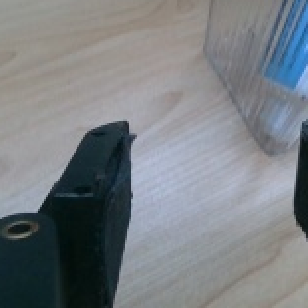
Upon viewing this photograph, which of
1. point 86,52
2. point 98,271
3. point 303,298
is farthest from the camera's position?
point 86,52

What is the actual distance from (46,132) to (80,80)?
3.5cm

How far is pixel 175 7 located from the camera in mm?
259

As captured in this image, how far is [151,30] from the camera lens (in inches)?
9.81

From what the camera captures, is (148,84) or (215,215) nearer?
(215,215)

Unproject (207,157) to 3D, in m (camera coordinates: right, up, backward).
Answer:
(0.027, -0.002, -0.212)

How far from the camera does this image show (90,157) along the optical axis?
8.7 cm

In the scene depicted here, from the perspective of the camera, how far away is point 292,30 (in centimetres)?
15.4

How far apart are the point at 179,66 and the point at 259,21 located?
0.229 ft

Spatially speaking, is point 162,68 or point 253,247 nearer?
point 253,247

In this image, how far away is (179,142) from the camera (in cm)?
21.5

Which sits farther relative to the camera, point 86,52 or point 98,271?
point 86,52

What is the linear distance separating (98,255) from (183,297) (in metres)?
0.113

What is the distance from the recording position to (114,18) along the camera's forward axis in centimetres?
25.1

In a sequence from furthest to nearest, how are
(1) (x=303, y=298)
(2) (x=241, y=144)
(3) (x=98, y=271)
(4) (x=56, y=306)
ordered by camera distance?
(2) (x=241, y=144)
(1) (x=303, y=298)
(3) (x=98, y=271)
(4) (x=56, y=306)

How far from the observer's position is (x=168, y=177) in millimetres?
205

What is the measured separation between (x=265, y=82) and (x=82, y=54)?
0.104m

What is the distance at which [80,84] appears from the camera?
227mm

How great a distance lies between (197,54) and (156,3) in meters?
0.046

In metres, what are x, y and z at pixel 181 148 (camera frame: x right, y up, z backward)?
(0.014, 0.003, -0.214)

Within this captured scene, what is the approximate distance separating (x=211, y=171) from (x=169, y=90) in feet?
0.168

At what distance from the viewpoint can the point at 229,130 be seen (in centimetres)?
22.1

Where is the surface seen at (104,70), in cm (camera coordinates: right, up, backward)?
(-2.6, 4.5, -23.3)
